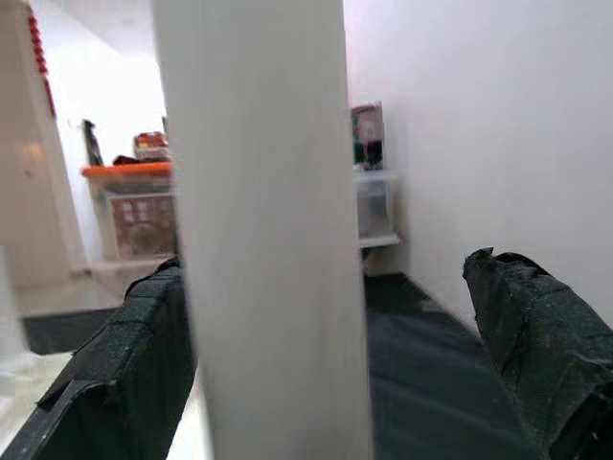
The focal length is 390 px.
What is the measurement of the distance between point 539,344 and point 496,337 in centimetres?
1.5

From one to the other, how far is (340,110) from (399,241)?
2.743 ft

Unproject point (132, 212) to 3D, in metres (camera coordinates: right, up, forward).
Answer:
(-0.507, 0.041, 1.139)

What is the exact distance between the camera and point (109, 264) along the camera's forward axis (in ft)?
3.765

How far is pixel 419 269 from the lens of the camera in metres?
0.799

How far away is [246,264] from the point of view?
6.8cm

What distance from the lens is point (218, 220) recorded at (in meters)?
0.068

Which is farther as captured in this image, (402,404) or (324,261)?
(402,404)

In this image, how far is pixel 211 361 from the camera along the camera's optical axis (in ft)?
0.240

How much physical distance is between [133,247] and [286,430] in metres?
1.209

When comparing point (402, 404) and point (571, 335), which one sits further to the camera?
point (402, 404)

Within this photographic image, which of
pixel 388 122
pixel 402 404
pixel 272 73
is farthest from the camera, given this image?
pixel 388 122

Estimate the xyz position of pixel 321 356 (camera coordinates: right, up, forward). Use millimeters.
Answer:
(3, -23, 70)

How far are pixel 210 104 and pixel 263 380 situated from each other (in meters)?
0.049

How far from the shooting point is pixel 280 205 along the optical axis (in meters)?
0.064

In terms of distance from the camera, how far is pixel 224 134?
0.210ft

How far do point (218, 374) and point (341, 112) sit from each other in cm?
5.2

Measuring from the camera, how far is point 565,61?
16.10 inches

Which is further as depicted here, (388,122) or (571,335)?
(388,122)

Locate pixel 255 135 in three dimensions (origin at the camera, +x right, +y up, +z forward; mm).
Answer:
(-8, 15, 63)

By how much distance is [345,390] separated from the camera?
7.5 cm

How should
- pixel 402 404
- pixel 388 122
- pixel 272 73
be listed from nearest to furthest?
1. pixel 272 73
2. pixel 402 404
3. pixel 388 122

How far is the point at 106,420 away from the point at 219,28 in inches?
2.50
